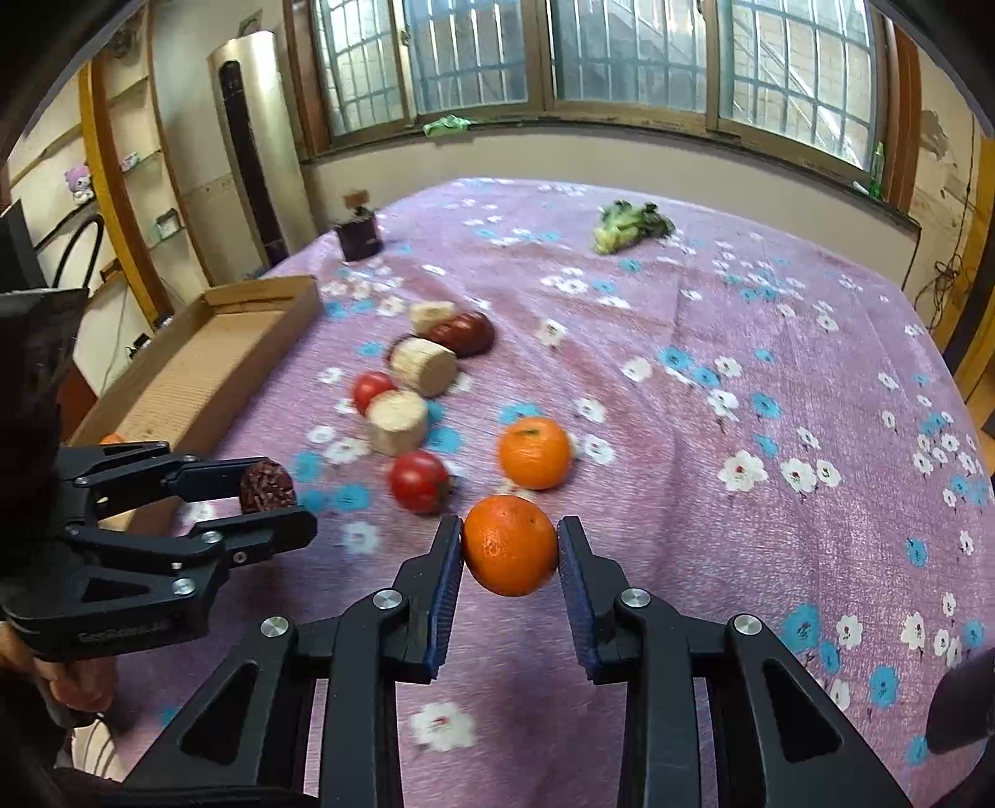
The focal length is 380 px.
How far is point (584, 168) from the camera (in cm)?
108.1
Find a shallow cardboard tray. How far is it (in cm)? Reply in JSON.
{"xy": [185, 388], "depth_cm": 27.3}
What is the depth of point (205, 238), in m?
1.39
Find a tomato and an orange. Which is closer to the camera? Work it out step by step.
Tomato: pixel (420, 478), depth: about 17.0 cm
Orange: pixel (509, 539), depth: about 10.9 cm
Depths: 10.9 < 17.0
Closer: orange
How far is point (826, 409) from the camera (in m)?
0.20
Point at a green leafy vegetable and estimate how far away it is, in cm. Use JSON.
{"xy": [623, 222], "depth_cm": 38.3}
